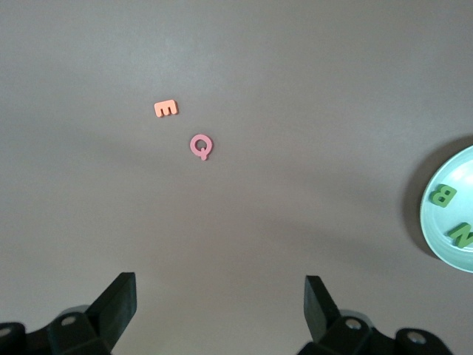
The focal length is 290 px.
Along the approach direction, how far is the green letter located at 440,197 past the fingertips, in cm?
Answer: 25.4
